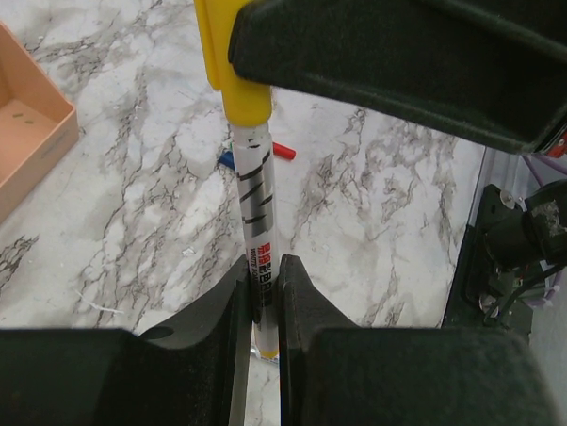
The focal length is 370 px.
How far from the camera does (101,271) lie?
0.29m

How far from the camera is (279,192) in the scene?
0.39 metres

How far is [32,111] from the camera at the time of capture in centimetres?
31.5

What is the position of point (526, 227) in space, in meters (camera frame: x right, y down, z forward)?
(0.286, 0.017, 0.429)

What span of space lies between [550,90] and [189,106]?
0.35m

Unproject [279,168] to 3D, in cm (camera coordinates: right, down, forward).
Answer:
(-0.5, -4.8, 40.2)

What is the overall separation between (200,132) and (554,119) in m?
0.33

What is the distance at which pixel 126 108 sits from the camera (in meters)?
0.35

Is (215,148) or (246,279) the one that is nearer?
(246,279)

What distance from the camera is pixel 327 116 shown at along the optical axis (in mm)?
462

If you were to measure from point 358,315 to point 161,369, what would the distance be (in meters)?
0.35

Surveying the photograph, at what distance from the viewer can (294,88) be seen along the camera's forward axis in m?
0.08

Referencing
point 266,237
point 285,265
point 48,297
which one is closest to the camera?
point 266,237

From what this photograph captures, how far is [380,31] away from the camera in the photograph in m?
0.07

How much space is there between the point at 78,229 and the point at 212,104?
18.6 cm

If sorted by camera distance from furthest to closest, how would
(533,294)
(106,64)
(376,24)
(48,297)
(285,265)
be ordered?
(533,294)
(106,64)
(48,297)
(285,265)
(376,24)

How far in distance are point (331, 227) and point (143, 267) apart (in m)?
0.19

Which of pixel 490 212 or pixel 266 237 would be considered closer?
pixel 266 237

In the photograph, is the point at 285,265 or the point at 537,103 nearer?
the point at 537,103

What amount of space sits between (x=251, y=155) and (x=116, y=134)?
0.978 ft

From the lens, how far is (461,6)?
7.4 centimetres

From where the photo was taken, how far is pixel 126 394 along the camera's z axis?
36mm

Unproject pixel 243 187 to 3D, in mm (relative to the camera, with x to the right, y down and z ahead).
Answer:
(-10, -7, 94)
